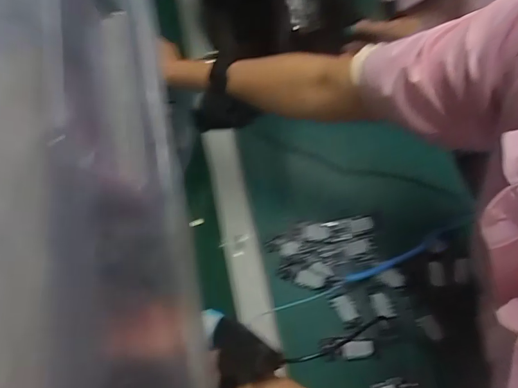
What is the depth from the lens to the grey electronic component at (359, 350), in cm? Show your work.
Edges: (340, 351), (374, 347)
Real span across the view ≈ 4.2 cm
Apparent span = √((374 − 340)² + (351 − 347)²) = 34 px
Focal length ≈ 410 px
Distance = focal length × real span / apparent span = 410 × 4.2 / 34 = 50.6 cm
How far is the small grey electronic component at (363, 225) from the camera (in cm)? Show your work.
Edges: (350, 225), (373, 222)
Real span across the view ≈ 3.2 cm
Apparent span = √((373 − 350)² + (225 − 222)²) = 23 px
Distance = focal length × real span / apparent span = 410 × 3.2 / 23 = 57.0 cm
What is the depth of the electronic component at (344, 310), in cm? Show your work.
Edges: (337, 296), (354, 320)
Real span across the view ≈ 3.7 cm
Apparent span = √((354 − 337)² + (320 − 296)²) = 29 px
Distance = focal length × real span / apparent span = 410 × 3.7 / 29 = 52.3 cm
